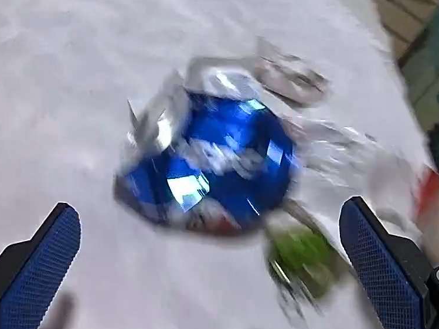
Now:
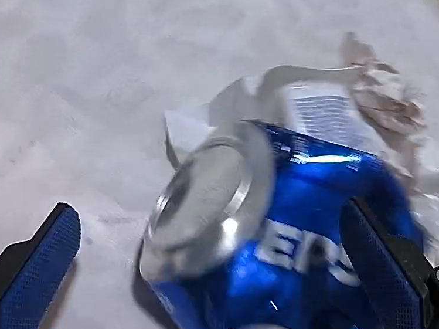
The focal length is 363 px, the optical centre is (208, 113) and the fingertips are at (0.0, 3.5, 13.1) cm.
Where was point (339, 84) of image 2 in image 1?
[243, 67]
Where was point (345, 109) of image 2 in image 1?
[247, 83]
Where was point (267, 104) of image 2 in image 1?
[193, 83]
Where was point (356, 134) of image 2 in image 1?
[255, 97]
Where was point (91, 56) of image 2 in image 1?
[75, 65]
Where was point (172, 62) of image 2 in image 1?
[132, 67]
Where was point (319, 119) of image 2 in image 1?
[227, 88]
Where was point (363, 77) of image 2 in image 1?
[266, 62]
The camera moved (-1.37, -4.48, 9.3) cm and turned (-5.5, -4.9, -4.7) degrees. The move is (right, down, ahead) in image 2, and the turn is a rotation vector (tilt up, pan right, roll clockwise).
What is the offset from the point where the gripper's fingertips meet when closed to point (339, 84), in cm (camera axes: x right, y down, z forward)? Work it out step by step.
In image 1: (243, 67)
Lens distortion: too large to triangulate
Depth by eye ≈ 18.2 cm
Right of the camera ≈ 6.9 cm
Down from the camera ≈ -1.5 cm
From the fingertips = (right, down, depth) − fingertips = (6.9, -1.5, 18.2) − (0.0, 3.5, 13.1) = (6.9, -5.0, 5.1) cm
Between the fingers? no
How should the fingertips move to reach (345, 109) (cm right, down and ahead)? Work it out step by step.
In image 1: (247, 83)
Lens distortion: too large to triangulate
Depth by eye ≈ 17.6 cm
Right of the camera ≈ 7.0 cm
Down from the camera ≈ -0.2 cm
From the fingertips = (right, down, depth) − fingertips = (7.0, -0.2, 17.6) − (0.0, 3.5, 13.1) = (7.0, -3.7, 4.5) cm
Between the fingers? no
